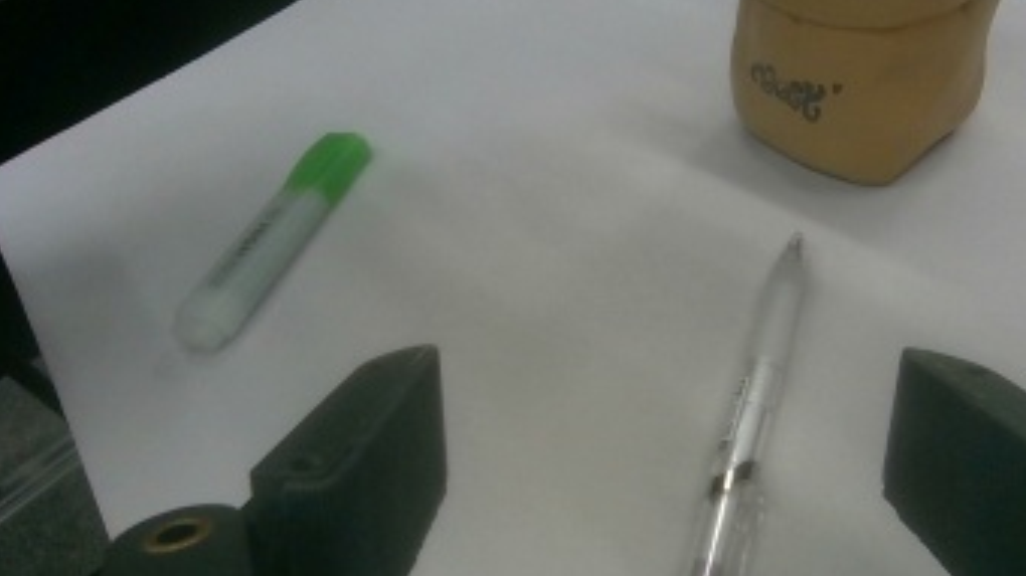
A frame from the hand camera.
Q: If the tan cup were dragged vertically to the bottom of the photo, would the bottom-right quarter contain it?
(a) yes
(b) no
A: (a)
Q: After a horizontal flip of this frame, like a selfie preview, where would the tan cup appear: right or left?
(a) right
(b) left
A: (b)
